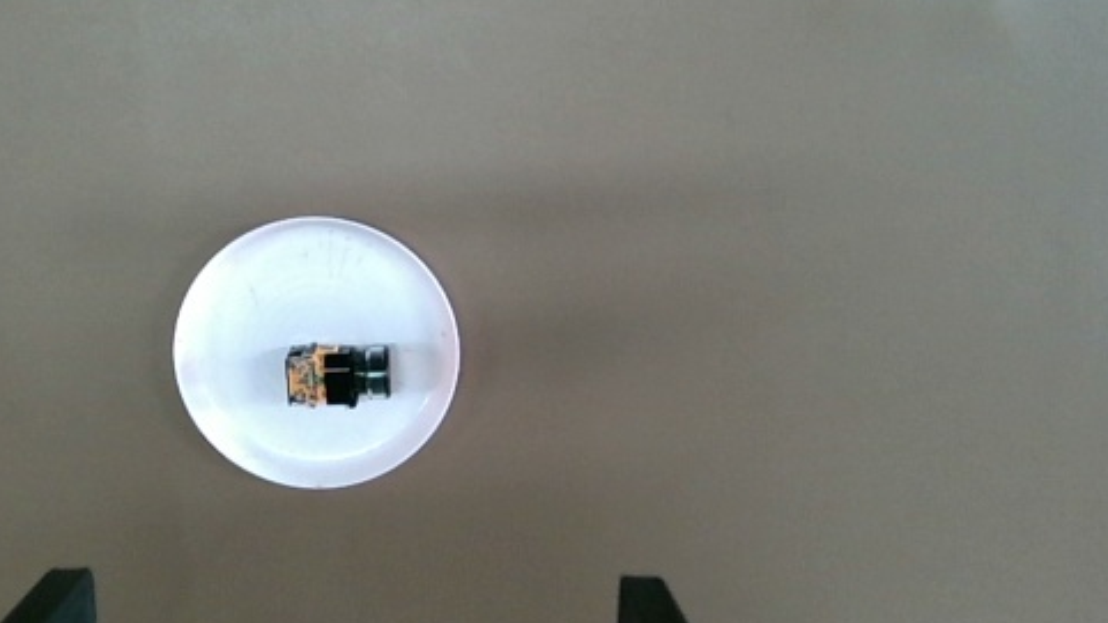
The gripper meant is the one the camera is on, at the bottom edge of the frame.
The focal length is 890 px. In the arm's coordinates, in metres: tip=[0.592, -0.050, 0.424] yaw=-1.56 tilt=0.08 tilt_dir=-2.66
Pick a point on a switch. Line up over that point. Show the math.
Switch: at (339, 378)
Spot straight below the gripper: (376, 244)
Error right in the picture: about -0.026 m
Error up in the picture: about -0.083 m
Picture right, in the arm's axes = (cos(yaw), sin(yaw)) = (cos(-1.56), sin(-1.56)) = (0.011, -1.000)
Picture up, in the arm's axes = (-sin(yaw), cos(yaw)) = (1.000, 0.011)
Move = error right * picture right + error up * picture up = -0.026 * (0.011, -1.000) + (-0.083) * (1.000, 0.011) = (-0.083, 0.025) m
Target = tip + move = (0.592, -0.050) + (-0.083, 0.025) = (0.509, -0.025) m
Distance to move = sqrt((-0.083)^2 + 0.025^2) = 0.087 m
Lined up to begin with (within 0.02 m)? 0.087 >= 0.02, so no
